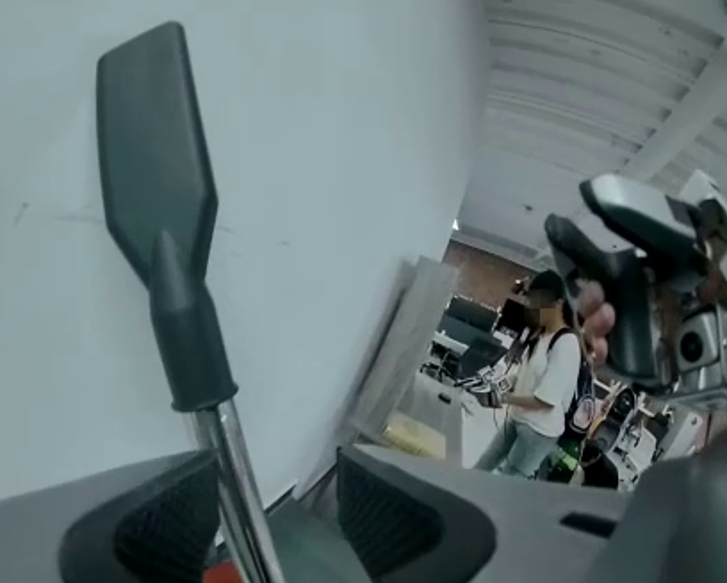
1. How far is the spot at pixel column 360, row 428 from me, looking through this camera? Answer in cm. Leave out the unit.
89.2
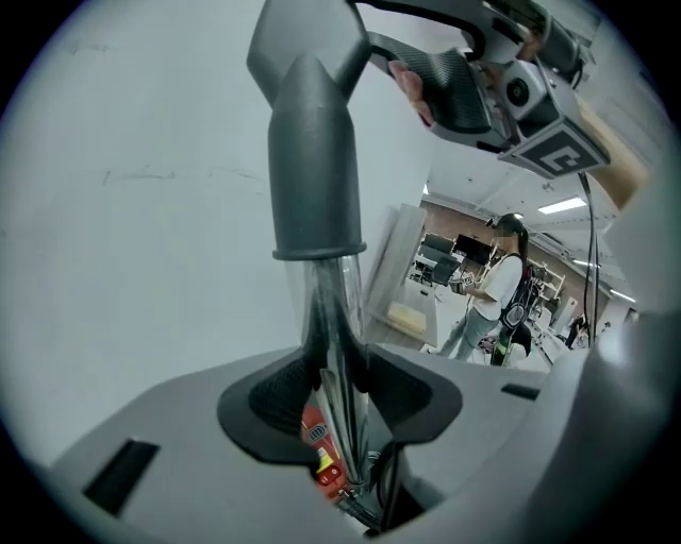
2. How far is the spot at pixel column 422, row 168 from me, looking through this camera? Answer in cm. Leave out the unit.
109.4
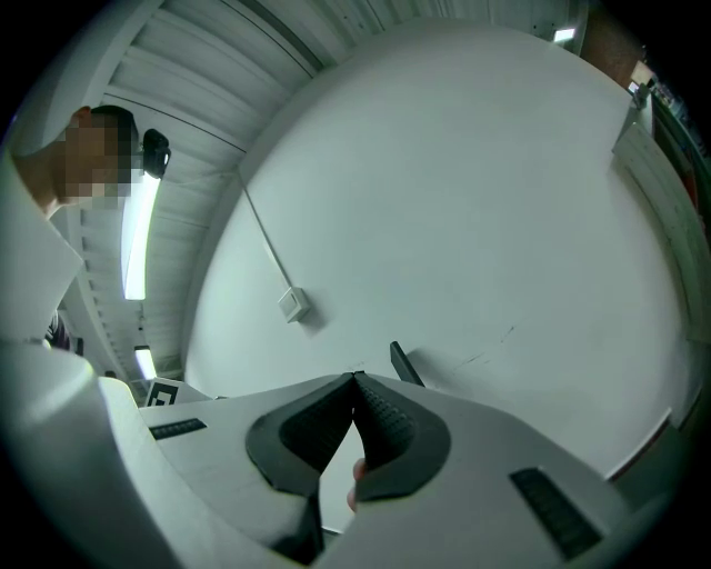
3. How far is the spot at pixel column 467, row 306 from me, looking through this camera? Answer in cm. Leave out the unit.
32.8
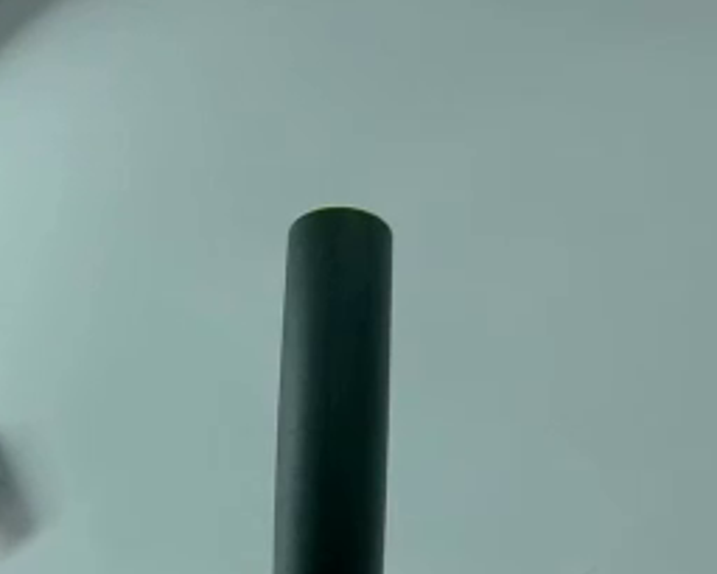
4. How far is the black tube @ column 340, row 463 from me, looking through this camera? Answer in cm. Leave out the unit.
7.3
